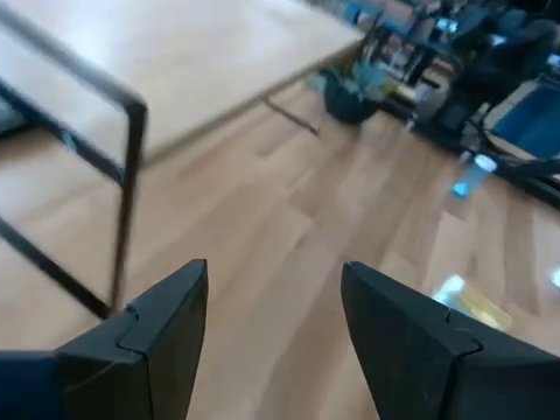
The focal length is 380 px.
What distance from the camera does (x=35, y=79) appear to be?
0.190 metres

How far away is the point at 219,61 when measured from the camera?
28.0 cm

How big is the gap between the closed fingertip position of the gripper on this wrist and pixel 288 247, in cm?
26.7

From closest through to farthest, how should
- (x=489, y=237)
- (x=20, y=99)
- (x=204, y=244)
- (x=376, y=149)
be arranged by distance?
(x=20, y=99)
(x=204, y=244)
(x=489, y=237)
(x=376, y=149)

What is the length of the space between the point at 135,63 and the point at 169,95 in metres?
0.038

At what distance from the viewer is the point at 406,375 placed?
76 millimetres

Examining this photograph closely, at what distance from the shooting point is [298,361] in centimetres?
29.4

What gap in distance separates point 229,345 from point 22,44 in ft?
0.786

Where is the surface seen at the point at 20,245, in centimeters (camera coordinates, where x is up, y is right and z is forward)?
(-2.7, -19.8, 27.1)

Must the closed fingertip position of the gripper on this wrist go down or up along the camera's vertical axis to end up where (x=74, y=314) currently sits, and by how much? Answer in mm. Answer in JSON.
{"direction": "down", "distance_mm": 53}

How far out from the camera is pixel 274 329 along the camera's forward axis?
0.306 meters

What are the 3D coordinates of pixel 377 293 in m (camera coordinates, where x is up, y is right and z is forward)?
(-0.019, 0.022, 0.087)

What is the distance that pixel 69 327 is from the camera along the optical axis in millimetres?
245

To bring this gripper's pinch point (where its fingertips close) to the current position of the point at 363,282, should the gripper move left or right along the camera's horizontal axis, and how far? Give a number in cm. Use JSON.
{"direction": "right", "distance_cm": 1.9}

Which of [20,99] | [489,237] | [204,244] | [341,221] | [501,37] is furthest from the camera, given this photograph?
[489,237]

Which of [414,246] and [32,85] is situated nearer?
[32,85]

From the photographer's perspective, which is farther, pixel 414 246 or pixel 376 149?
pixel 376 149

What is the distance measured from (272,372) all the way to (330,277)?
119mm

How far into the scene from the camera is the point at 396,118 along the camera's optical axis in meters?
0.705

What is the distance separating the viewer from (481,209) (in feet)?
1.876

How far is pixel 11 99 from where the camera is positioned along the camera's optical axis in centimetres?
18.0

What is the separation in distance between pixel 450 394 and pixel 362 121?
0.585 m

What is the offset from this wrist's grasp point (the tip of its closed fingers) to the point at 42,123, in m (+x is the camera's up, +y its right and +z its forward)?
(0.063, -0.118, 0.068)

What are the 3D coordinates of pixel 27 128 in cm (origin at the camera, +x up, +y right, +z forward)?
(8.1, -25.3, 35.6)

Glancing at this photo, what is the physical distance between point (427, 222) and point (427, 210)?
2.7 centimetres

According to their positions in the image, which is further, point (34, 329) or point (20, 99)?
point (34, 329)
